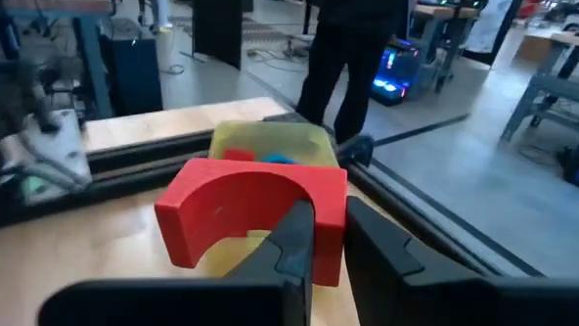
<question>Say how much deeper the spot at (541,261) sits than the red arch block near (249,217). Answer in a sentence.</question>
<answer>The difference in camera distance, the spot at (541,261) minus the red arch block near (249,217), is 1.36 m.</answer>
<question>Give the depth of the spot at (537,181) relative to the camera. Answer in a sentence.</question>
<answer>Seen from the camera, the spot at (537,181) lies at a depth of 2.10 m.</answer>
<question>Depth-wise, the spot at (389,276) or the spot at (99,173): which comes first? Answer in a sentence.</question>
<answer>When the spot at (389,276) and the spot at (99,173) are compared by distance to the camera, the closer is the spot at (389,276).</answer>
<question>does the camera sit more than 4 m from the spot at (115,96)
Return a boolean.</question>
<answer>False</answer>
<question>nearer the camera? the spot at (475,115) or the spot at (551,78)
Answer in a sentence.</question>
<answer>In the depth comparison of the spot at (475,115) and the spot at (551,78), the closer one is the spot at (551,78).</answer>
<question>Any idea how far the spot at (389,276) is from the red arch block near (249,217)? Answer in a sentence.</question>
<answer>The distance of the spot at (389,276) from the red arch block near (249,217) is about 0.07 m.</answer>
